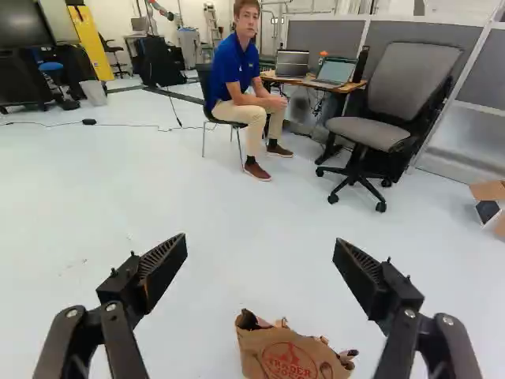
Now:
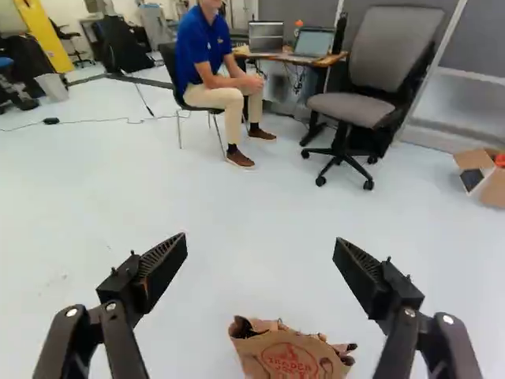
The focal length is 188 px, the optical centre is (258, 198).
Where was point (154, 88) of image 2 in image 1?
[184, 101]
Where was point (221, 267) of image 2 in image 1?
[229, 269]
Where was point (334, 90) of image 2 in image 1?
[352, 115]
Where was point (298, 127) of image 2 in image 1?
[315, 147]
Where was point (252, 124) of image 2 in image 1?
[271, 140]
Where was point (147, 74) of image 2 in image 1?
[179, 89]
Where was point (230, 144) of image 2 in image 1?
[248, 156]
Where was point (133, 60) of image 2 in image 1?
[168, 76]
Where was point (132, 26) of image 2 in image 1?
[171, 46]
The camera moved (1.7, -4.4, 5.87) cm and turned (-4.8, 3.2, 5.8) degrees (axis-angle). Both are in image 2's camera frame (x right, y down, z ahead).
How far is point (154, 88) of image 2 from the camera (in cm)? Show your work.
Match in image 1: (184, 101)
Lens distortion: small
Without the rotation = (184, 101) rotated by (4.8, -3.2, -5.8) degrees = (157, 87)
Disparity in x = 157 - 154 = 3 px, too small to triangulate
Depth by eye ≈ 345.2 cm
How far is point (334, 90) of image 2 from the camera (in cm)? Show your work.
Match in image 1: (352, 115)
Lens distortion: small
Without the rotation = (352, 115) rotated by (4.8, -3.2, -5.8) degrees = (333, 89)
Disparity in x = 333 - 334 = -1 px, too small to triangulate
Depth by eye ≈ 162.2 cm
